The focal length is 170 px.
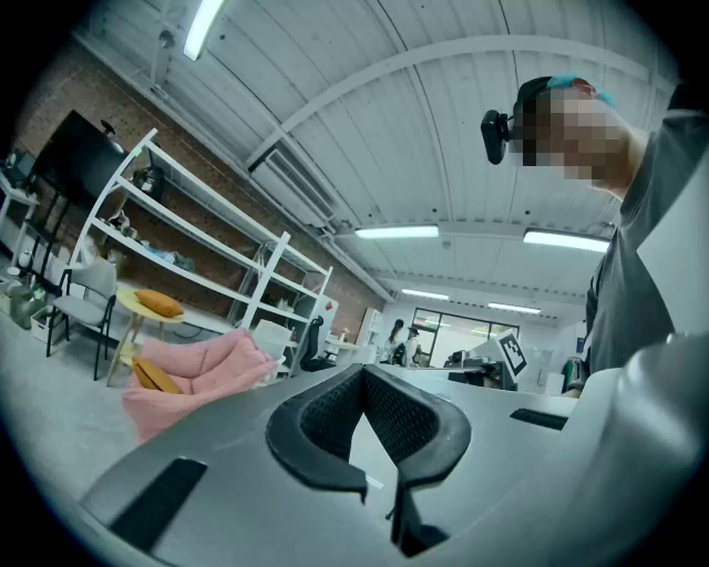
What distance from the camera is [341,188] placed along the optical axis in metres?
2.276

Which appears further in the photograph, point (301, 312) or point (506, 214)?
point (301, 312)

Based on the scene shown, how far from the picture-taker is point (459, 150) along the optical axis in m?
1.210

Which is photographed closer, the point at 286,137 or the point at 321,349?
the point at 286,137

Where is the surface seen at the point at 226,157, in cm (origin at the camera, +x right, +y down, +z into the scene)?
(-186.1, -176.4, 165.9)

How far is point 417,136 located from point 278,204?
2.226m

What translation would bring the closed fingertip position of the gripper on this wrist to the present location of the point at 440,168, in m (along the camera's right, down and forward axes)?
(0.855, -1.265, 1.367)

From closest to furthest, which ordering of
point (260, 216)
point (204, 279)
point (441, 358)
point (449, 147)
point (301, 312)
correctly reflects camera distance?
point (449, 147)
point (204, 279)
point (260, 216)
point (301, 312)
point (441, 358)

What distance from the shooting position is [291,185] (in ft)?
6.937

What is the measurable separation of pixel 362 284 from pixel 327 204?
2.980 metres

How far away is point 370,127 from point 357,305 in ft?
13.948

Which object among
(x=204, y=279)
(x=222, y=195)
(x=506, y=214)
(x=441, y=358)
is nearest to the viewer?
(x=204, y=279)

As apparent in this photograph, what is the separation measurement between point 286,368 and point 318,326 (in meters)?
0.940

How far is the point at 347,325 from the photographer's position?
464.9 centimetres

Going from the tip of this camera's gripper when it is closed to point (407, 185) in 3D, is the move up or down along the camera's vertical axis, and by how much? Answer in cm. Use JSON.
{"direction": "up", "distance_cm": 126.2}

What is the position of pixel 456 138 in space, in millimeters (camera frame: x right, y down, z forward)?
(896, -1320, 1119)

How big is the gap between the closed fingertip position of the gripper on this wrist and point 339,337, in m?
4.536

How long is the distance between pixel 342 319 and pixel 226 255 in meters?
3.167

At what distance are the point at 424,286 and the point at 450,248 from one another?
6.415 feet

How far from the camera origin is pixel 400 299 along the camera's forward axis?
608.0 cm

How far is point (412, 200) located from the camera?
6.799 ft

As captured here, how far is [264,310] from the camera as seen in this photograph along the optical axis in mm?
2643

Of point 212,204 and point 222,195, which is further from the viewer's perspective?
point 222,195

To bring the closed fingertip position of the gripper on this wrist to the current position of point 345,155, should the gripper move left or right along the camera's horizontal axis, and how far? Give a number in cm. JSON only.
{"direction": "left", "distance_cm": 17.3}

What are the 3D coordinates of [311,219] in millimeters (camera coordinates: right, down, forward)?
(-811, -1090, 2736)

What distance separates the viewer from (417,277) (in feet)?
13.687

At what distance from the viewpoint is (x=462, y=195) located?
167.8cm
